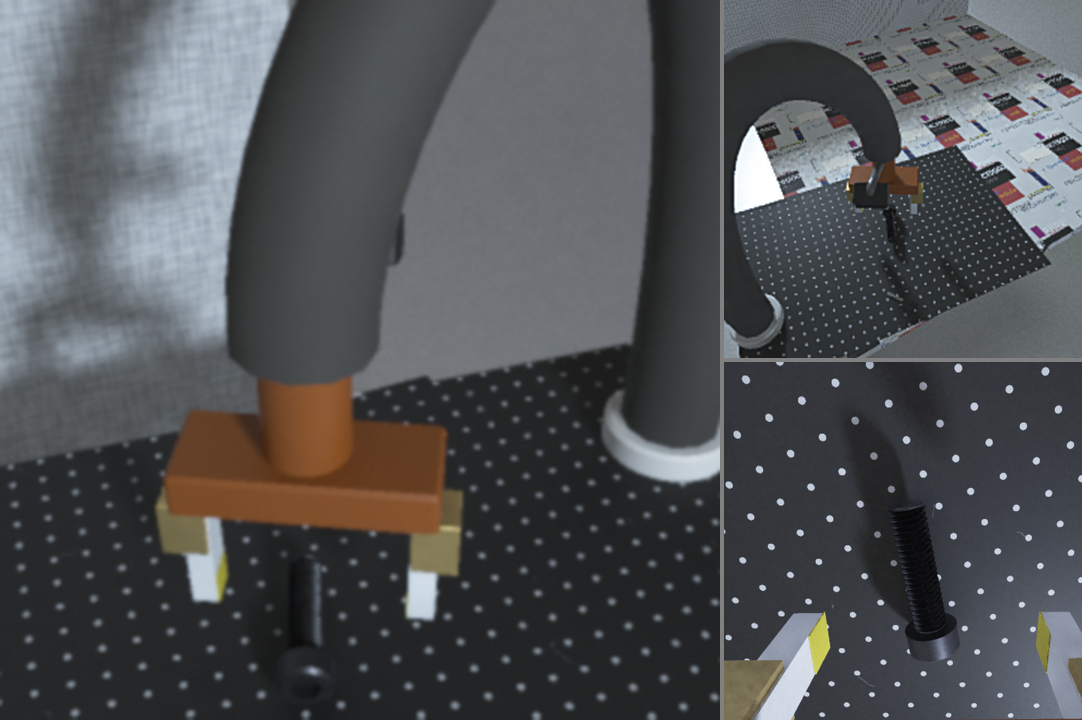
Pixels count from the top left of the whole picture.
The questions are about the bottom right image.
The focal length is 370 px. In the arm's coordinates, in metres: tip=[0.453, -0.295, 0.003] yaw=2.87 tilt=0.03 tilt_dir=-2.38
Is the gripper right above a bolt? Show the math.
Bolt: pixel (922, 585)
Going straight down, the gripper lands at: (935, 598)
Offset right in the picture ~ -0.006 m
Offset up in the picture ~ 0.011 m
Picture right, in the arm's axes = (cos(yaw), sin(yaw)) = (cos(2.87), sin(2.87)) = (-0.963, 0.268)
Picture up, in the arm's axes = (-sin(yaw), cos(yaw)) = (-0.268, -0.963)
Move = offset right * picture right + offset up * picture up = -0.006 * (-0.963, 0.268) + 0.011 * (-0.268, -0.963) = (0.003, -0.012) m
New position = tip + move = (0.453, -0.295) + (0.003, -0.012) = (0.456, -0.307) m
Length of the move = sqrt(0.003**2 + (-0.012)**2) = 0.012 m
Lined up (within 0.02 m)? 0.012 < 0.02, so yes
